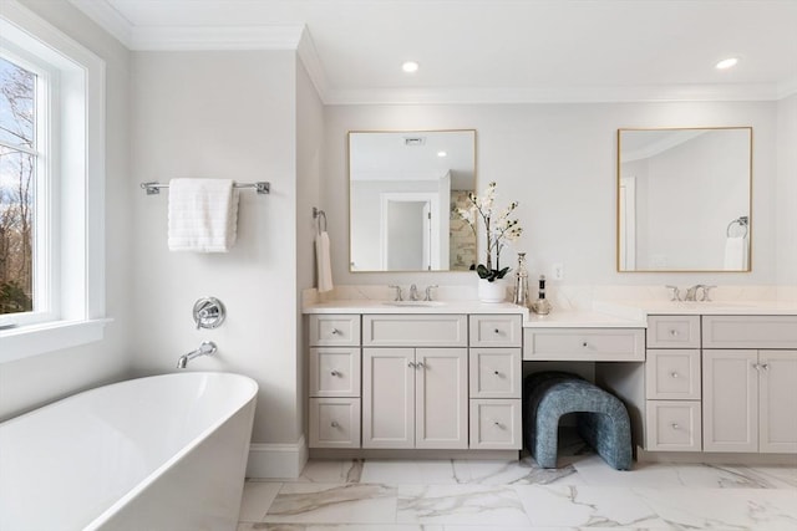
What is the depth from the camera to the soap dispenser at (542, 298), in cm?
266.2
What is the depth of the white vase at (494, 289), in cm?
263.1
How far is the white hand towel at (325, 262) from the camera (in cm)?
250.6
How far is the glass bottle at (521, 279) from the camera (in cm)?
268.9
